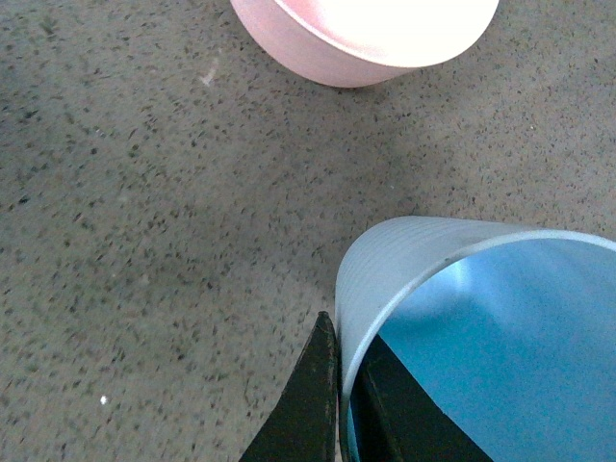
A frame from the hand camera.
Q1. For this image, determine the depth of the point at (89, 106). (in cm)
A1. It's roughly 13.4cm from the lens.

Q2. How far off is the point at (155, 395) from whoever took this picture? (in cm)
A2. The depth is 13.4cm.

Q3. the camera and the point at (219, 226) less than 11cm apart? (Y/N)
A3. N

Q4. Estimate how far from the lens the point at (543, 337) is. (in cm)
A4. Roughly 12.1cm.

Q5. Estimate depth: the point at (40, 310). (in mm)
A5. Roughly 124mm.

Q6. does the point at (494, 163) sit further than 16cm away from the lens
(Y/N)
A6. Y

